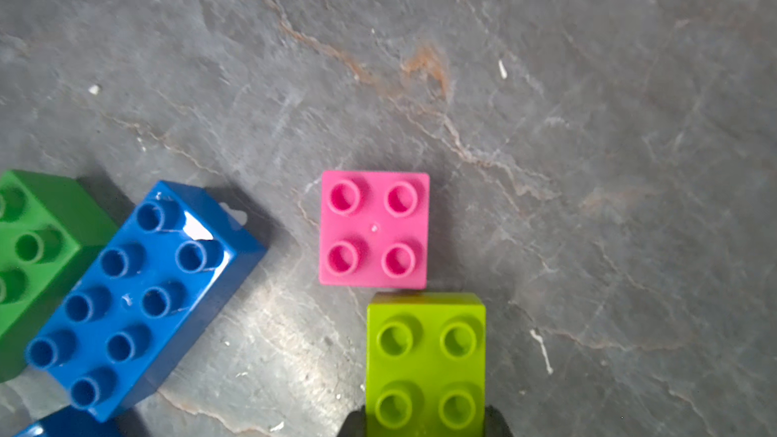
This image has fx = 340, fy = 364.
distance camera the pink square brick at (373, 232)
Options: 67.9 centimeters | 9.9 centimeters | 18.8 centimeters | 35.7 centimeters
9.9 centimeters
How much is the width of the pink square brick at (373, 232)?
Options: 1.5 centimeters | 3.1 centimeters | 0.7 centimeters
3.1 centimeters
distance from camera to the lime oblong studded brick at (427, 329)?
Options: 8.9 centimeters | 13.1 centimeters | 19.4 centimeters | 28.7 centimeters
8.9 centimeters
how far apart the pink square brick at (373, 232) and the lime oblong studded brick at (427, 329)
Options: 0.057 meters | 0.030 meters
0.030 meters
